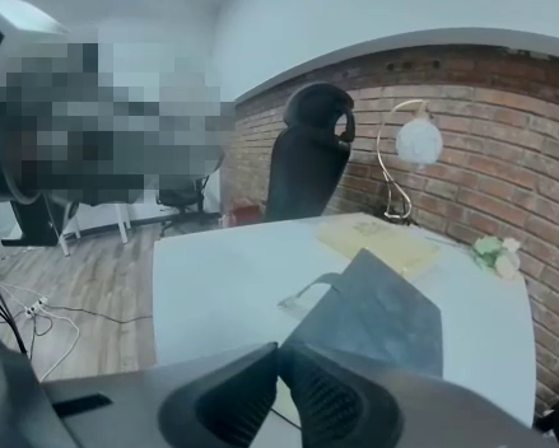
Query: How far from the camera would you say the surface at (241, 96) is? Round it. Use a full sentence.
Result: The camera sees the surface at (241, 96) at a depth of 1.5 meters.
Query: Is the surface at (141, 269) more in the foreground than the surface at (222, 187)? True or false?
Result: true
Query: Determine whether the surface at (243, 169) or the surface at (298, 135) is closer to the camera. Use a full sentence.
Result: Of the surface at (243, 169) and the surface at (298, 135), the shallower in depth is the surface at (298, 135).
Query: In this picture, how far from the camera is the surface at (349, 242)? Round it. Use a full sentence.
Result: The z-distance from the camera to the surface at (349, 242) is 0.4 meters.
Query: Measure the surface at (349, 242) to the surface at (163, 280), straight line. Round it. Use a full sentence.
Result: A straight line from the surface at (349, 242) to the surface at (163, 280) would be 0.3 meters long.
